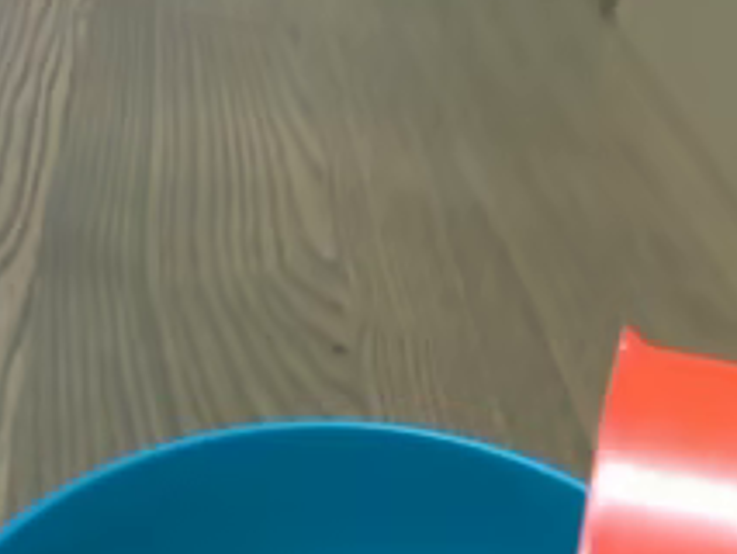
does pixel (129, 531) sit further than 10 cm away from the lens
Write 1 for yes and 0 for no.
1
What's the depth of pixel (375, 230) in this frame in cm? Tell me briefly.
Estimated at 55.6 cm.
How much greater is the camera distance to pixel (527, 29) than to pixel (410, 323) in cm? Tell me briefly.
Close to 36.7 cm.
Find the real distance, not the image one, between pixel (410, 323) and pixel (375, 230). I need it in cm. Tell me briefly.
About 7.9 cm apart.
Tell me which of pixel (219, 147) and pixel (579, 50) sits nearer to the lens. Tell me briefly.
It looks like pixel (219, 147) is nearer.
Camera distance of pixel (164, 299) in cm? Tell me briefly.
It's 47.2 cm away.
